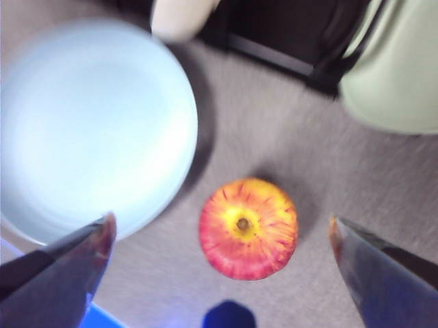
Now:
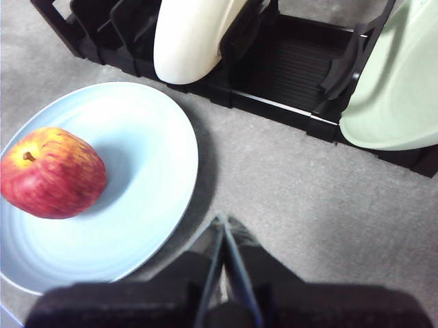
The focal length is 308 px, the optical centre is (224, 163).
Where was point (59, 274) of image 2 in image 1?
[72, 227]
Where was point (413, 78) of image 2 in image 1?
[418, 38]
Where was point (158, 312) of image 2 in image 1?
on the gripper
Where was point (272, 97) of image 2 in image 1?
[271, 44]
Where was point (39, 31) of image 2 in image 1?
out of view
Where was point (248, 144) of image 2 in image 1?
[246, 97]
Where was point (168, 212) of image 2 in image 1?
[170, 168]
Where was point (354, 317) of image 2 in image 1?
on the gripper
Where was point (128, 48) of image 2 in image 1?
out of view
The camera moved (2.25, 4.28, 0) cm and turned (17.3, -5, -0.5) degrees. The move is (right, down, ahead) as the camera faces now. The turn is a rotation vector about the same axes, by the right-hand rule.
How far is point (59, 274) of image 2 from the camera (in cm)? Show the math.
Match in image 1: (72, 227)
Lens distortion: small
With the camera's turn undone = (72, 227) rotated by (-17.3, 5, 0.5) degrees = (88, 327)
Disparity in y = 327 - 274 = 53 px
Pixels from centre = 327 - 163 = 164 px
Depth = (focal length * move down - pixels from centre * move ahead) / disparity = (308 * 4.28 - 164 * 0) / 53 = (1318.24 - 0) / 53 = 1318.24 / 53 = 24.9 cm
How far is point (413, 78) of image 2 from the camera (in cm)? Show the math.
Match in image 1: (418, 38)
Lens distortion: small
With the camera's turn undone = (418, 38) rotated by (-17.3, 5, 0.5) degrees = (442, 135)
Disparity in y = 135 - 78 = 57 px
Pixels from centre = 135 - 163 = -28 px
Depth = (focal length * move down - pixels from centre * move ahead) / disparity = (308 * 4.28 - (-28) * 0) / 57 = (1318.24 - 0) / 57 = 1318.24 / 57 = 23.1 cm
